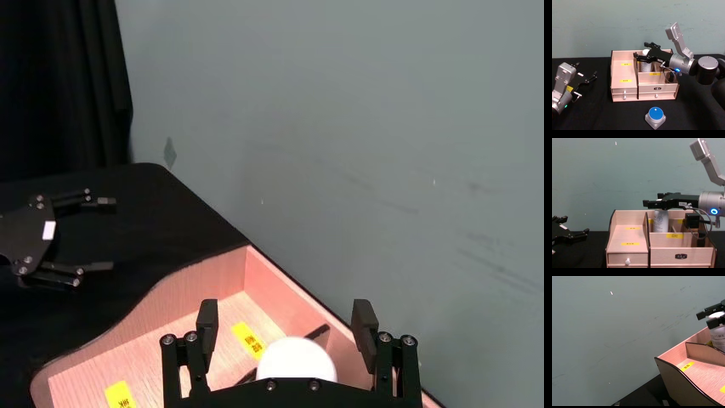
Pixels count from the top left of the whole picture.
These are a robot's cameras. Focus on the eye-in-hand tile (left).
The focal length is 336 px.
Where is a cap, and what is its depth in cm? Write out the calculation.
Pixel: (295, 361)
Edge pixels: (261, 357), (331, 360)
Span in the image = sqrt((331 - 261)^2 + (360 - 357)^2) = 70 px
Real span: about 3.2 cm
Distance from the camera = focal length * real span / span in the image = 336 * 3.2 / 70 = 15.4 cm
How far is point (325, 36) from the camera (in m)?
0.357
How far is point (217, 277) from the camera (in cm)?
30.6
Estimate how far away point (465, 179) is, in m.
0.281
